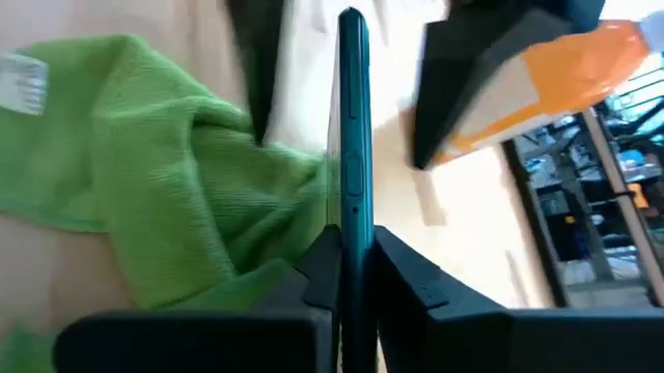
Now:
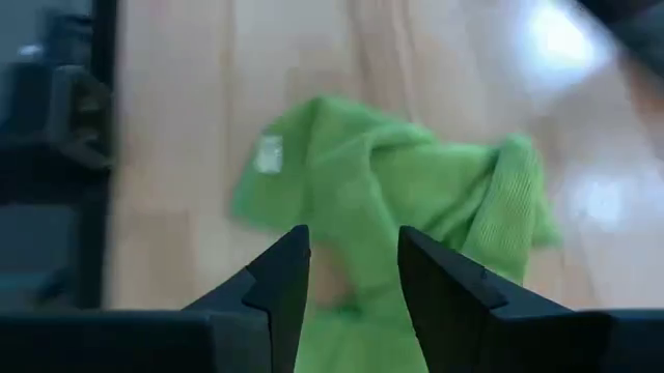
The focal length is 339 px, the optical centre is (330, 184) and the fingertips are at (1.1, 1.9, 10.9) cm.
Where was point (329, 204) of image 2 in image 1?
[121, 179]
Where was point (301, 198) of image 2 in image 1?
[68, 161]
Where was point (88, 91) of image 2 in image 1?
out of view
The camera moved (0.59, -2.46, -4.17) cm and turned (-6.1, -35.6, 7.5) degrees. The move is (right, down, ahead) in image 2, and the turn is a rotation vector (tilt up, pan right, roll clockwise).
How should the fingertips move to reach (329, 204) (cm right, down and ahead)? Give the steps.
Match in image 1: (121, 179)
Lens distortion: small
With the camera's turn undone = (121, 179) rotated by (6.1, 35.6, -7.5) degrees = (351, 156)
Disparity in y = 156 - 204 = -48 px
Pixels from centre = 156 - 184 = -28 px
Depth = (focal length · move down - pixels from centre · move ahead) / disparity = (339 · (-2.46) - (-28) · (-4.17)) / (-48) = (-833.94 - 116.76) / (-48) = -950.7 / (-48) = 19.8 cm
Right of the camera = (x - centre x) · depth / focal length = (329 - 330) · 19.8 / 339 = -0.1 cm
Down from the camera = (y - centre y) · depth / focal length = (204 - 184) · 19.8 / 339 = 1.2 cm
Offset = (right, down, depth) - fingertips = (-0.1, 1.2, 19.8) - (1.1, 1.9, 10.9) = (-1.2, -0.7, 8.9) cm
Would the fingertips close on that exact spot? no
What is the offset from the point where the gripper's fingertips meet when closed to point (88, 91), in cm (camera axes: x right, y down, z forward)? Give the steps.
Match in image 1: out of view, so can't triangulate
Depth ≈ 17.8 cm
Right of the camera ≈ -12.9 cm
Down from the camera ≈ -5.0 cm
Offset = (right, down, depth) - fingertips = (-12.9, -5.0, 17.8) - (1.1, 1.9, 10.9) = (-14.0, -6.9, 6.9) cm
Would the fingertips close on that exact spot? no
